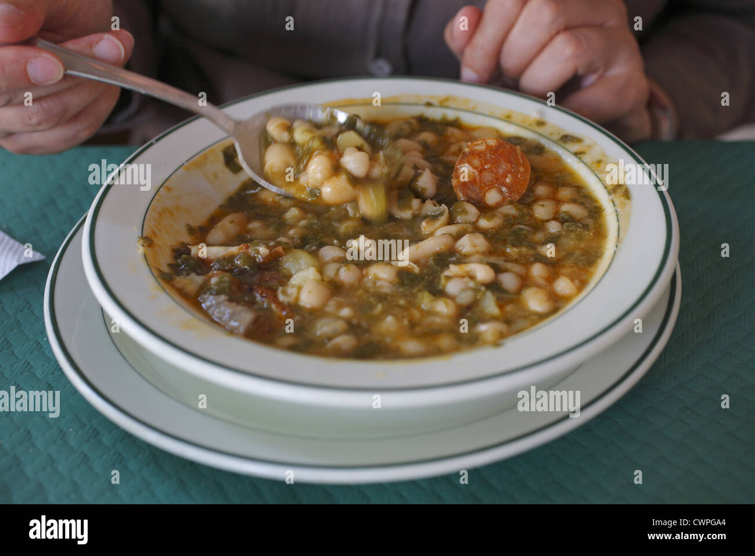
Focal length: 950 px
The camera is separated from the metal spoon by 433 mm.
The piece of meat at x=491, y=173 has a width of 31 mm.
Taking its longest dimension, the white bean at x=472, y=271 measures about 20 mm.
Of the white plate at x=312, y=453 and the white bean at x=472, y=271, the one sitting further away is the white bean.
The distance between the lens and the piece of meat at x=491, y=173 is 432 mm.
